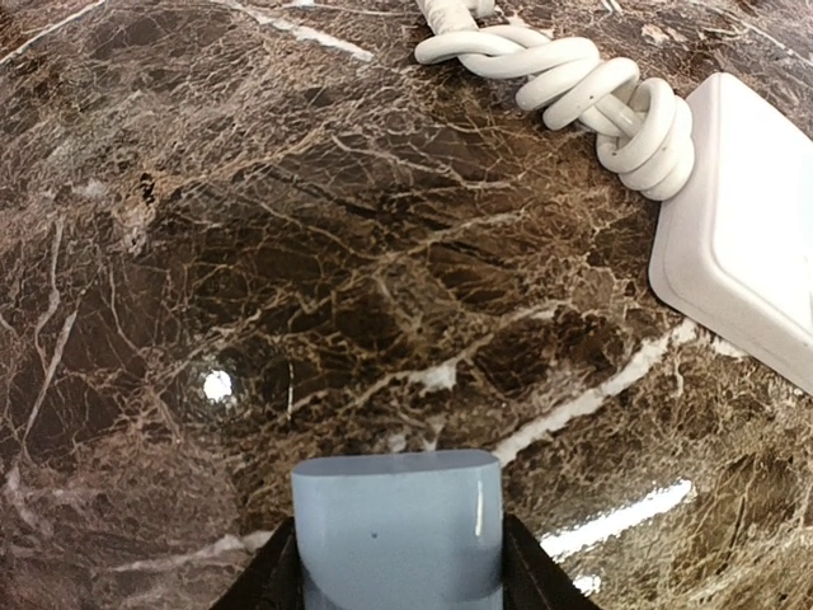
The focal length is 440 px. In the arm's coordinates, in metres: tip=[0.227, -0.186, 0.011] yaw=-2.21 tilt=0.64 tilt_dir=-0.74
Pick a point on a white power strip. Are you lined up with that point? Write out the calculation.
White power strip: at (732, 254)
Where the gripper would land if lowered vertically: (406, 538)
Gap right in the image ≈ 0.078 m
Gap up in the image ≈ 0.062 m
Image right, in the arm's axes = (cos(yaw), sin(yaw)) = (cos(-2.21), sin(-2.21)) = (-0.597, -0.803)
Image up, in the arm's axes = (-sin(yaw), cos(yaw)) = (0.803, -0.597)
Move = gap right * image right + gap up * image up = 0.078 * (-0.597, -0.803) + 0.062 * (0.803, -0.597) = (0.003, -0.100) m
Target = tip + move = (0.227, -0.186) + (0.003, -0.100) = (0.230, -0.286) m
Length of the move = sqrt(0.003^2 + (-0.100)^2) = 0.100 m
Lined up (within 0.02 m)? 0.100 >= 0.02, so no
